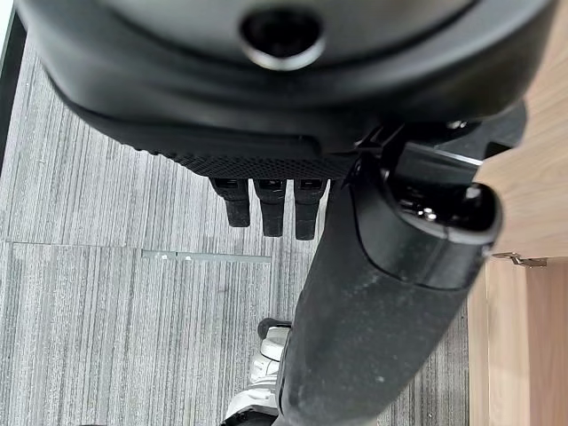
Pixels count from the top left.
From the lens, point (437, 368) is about 61.2 cm away.
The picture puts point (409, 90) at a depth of 4.7 cm.
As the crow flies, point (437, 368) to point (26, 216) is 91.8 cm.
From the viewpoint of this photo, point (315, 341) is 7.0 cm away.
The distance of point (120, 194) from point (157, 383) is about 39.1 cm.
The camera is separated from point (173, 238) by 57.0 cm.
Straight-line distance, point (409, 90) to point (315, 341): 6.0 cm.
